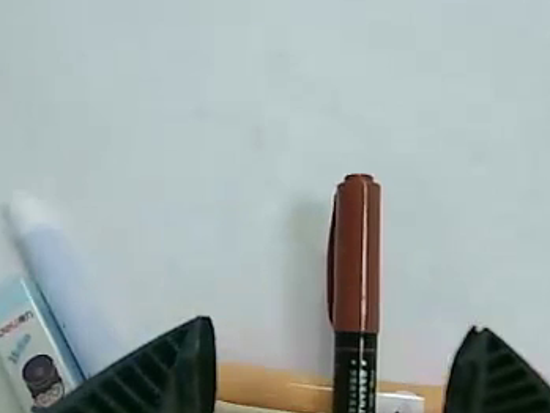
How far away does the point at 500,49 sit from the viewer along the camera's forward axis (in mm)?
228

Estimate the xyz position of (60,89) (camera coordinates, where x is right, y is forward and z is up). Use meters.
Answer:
(-0.073, 0.242, 0.040)

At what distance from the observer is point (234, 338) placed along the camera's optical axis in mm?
209

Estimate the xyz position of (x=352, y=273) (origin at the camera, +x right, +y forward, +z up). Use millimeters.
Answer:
(20, 182, -17)

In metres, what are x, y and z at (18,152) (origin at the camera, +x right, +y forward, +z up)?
(-0.086, 0.237, 0.018)

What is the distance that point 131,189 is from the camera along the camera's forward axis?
0.747 ft

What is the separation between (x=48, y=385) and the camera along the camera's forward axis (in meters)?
0.204

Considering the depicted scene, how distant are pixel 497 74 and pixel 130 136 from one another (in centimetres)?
11.9

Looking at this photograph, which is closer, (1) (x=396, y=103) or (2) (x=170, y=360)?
(2) (x=170, y=360)

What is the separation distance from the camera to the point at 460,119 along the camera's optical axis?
0.223 meters

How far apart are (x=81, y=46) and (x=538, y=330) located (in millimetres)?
173

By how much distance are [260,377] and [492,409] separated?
10.3 cm

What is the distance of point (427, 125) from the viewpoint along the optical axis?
22.3 centimetres

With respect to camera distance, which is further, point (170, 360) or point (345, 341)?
point (345, 341)

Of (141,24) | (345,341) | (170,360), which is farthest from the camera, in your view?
(141,24)

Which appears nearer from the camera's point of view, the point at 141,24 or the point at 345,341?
the point at 345,341

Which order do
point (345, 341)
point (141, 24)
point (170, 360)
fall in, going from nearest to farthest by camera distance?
point (170, 360) → point (345, 341) → point (141, 24)

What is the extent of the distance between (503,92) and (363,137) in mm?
45

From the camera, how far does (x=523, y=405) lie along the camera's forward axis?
10.3 cm

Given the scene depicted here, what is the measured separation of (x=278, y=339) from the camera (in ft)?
0.682

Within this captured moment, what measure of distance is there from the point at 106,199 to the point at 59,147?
1.03 inches

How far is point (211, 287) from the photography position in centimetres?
21.4

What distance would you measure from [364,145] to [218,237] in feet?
0.177
